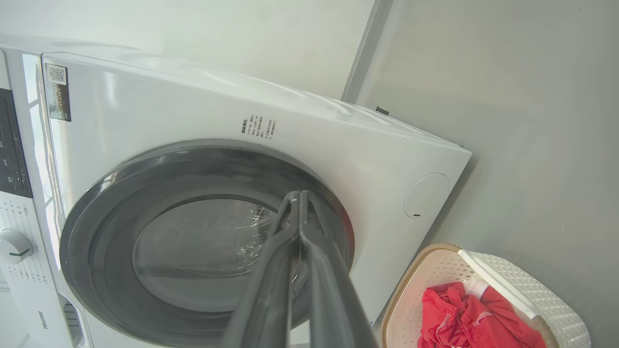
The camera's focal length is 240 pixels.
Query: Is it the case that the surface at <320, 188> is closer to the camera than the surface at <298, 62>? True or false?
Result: True.
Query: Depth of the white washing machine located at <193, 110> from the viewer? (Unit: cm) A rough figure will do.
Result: 33 cm.
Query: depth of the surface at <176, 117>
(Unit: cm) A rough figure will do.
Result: 33 cm.
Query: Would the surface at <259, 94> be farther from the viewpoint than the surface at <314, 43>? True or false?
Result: False.
